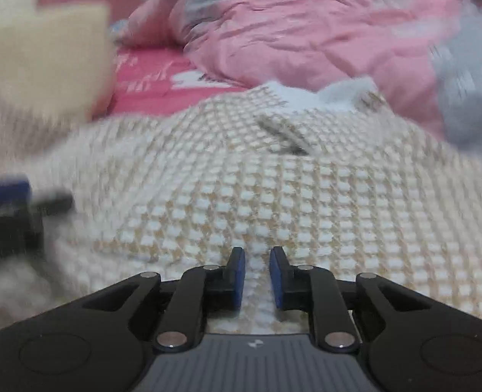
range to the spot at (309, 184) - 0.197 metres
the sweater at pixel (289, 190) depth from viewpoint - 0.192 metres
how much farther the spot at (302, 4) is than the spot at (443, 56) - 0.207 metres
